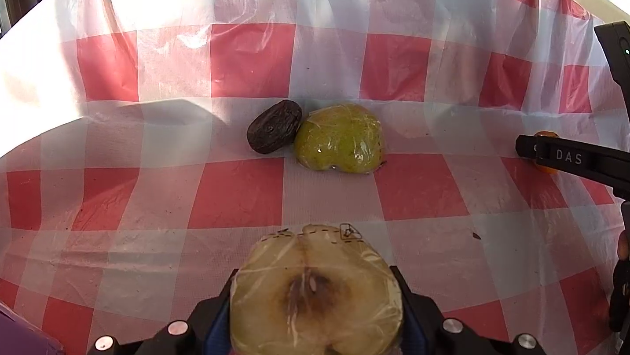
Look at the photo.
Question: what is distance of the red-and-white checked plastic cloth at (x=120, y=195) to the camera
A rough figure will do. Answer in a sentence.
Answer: That's 6 in.

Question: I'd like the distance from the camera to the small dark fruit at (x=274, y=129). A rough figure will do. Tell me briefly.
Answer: About 6 in from the camera.

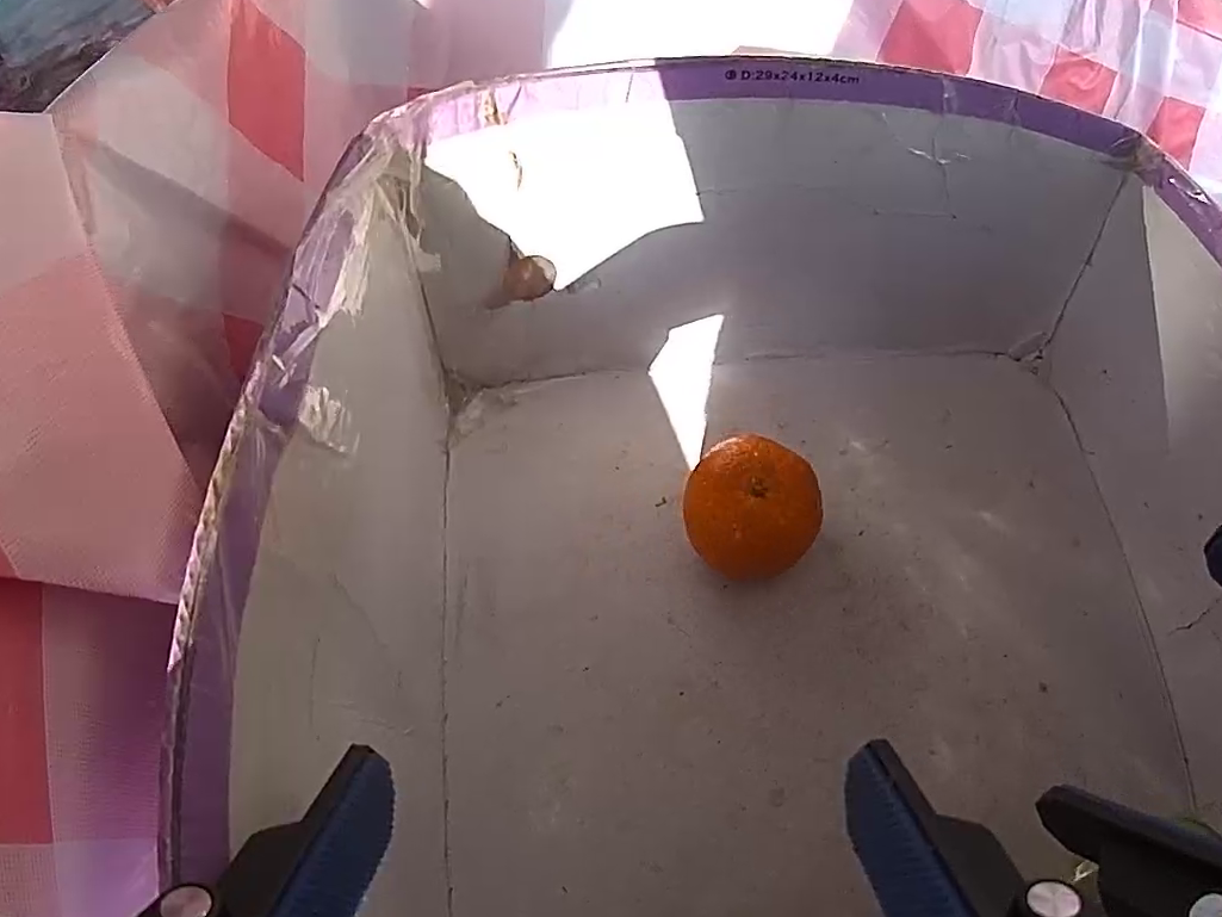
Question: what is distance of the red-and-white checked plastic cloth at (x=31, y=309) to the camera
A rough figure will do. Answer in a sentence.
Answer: That's 3 in.

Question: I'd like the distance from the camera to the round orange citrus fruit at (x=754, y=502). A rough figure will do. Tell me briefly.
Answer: About 8 in from the camera.

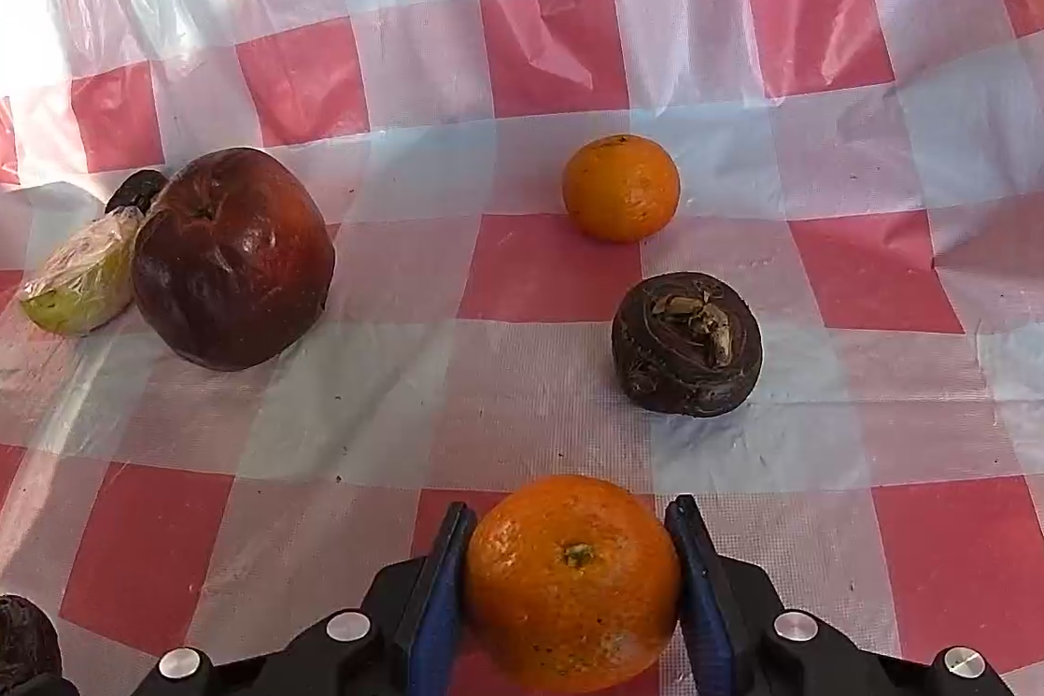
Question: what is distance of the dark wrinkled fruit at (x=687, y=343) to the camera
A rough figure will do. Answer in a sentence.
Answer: That's 5 in.

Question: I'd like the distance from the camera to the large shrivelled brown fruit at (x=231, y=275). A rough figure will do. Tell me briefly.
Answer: About 5 in from the camera.

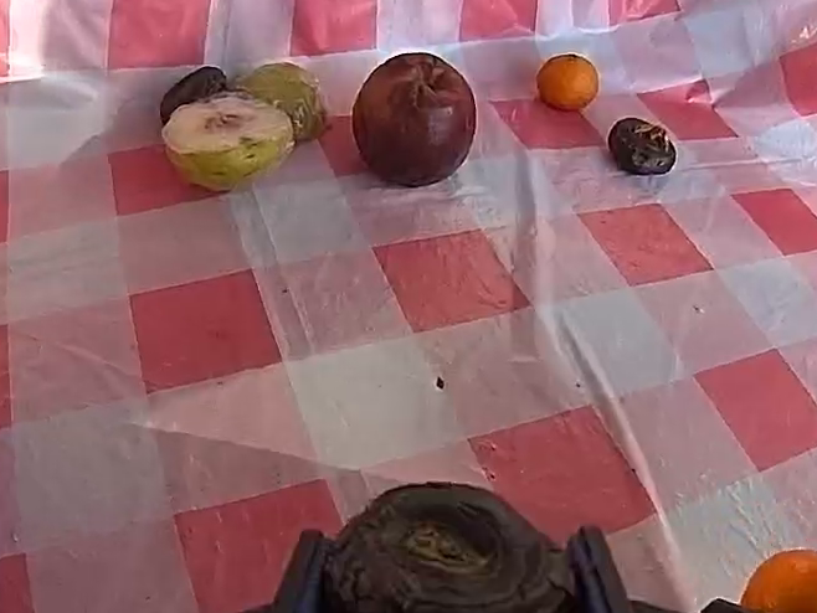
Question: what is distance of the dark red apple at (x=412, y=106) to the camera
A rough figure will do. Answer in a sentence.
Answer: That's 14 in.

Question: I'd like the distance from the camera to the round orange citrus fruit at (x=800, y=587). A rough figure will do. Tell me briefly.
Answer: About 8 in from the camera.

